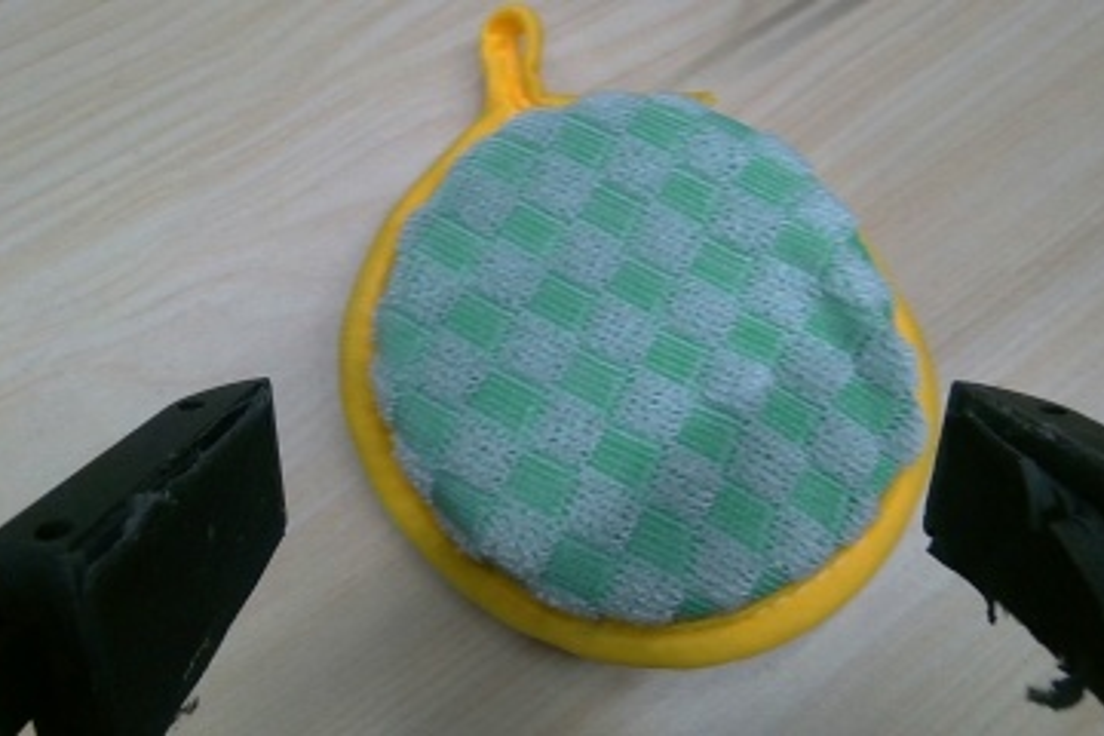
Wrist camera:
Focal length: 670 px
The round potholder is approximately 4.7 inches in width.
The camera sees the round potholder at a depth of 4.9 inches.
